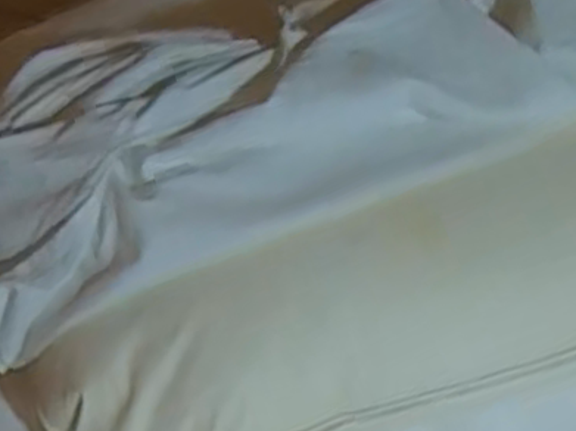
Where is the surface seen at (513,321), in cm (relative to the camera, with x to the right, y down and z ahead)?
(15.5, 7.3, 67.6)

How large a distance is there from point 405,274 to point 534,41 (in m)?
0.204

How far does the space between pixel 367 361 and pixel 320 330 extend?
0.040m

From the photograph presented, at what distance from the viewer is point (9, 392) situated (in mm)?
692

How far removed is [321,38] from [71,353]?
0.277 m

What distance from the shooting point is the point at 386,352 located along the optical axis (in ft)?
2.144

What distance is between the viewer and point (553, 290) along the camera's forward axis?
681 mm

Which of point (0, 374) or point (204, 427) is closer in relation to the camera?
point (204, 427)

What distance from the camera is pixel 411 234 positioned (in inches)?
25.39

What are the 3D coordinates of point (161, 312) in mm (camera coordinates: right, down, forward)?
(-81, 62, 622)

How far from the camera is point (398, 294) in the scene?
650 mm

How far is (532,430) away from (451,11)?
0.318m

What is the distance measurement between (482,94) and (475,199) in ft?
0.288

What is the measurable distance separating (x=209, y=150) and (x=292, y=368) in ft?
0.503

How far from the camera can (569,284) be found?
0.685 metres

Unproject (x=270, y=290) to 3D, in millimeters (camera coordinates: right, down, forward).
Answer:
(-11, 48, 623)

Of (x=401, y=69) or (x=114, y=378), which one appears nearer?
(x=114, y=378)

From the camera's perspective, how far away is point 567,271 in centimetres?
68.3

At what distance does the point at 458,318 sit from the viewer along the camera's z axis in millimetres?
664

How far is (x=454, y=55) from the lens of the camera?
703 mm

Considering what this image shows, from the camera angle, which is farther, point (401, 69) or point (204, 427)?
point (401, 69)
